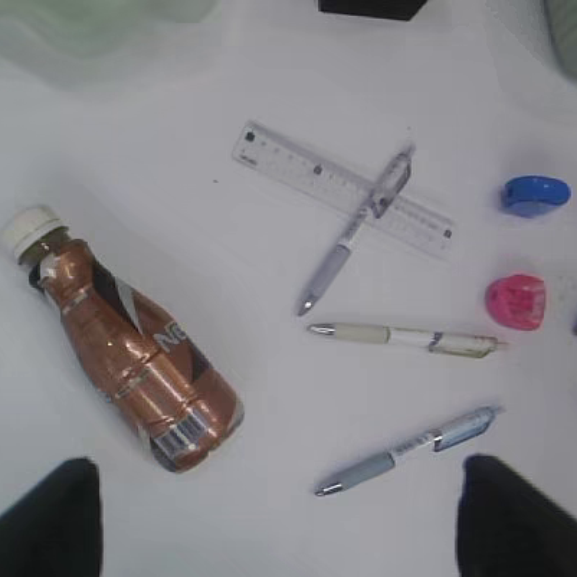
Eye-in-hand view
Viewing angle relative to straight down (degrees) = 21
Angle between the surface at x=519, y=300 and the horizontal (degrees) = 10
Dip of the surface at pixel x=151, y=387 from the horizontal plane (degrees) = 18
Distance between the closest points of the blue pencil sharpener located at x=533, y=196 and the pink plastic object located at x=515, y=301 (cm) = 4.7
